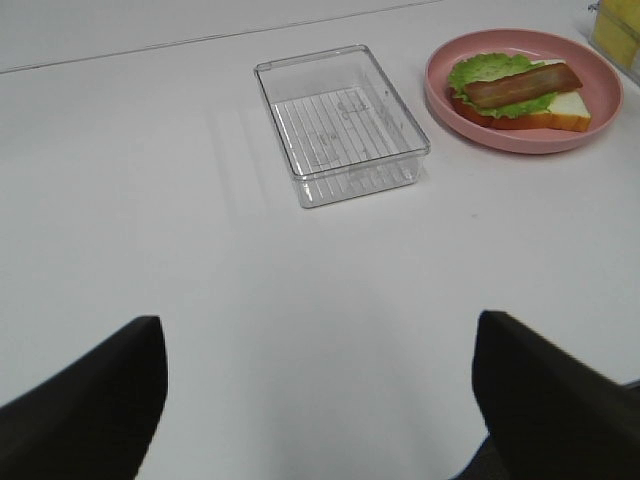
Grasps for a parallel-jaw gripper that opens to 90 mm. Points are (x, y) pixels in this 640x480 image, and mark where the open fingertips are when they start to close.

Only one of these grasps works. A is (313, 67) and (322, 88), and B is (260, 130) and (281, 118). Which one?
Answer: A

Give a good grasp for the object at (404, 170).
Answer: [[365, 117], [409, 102]]

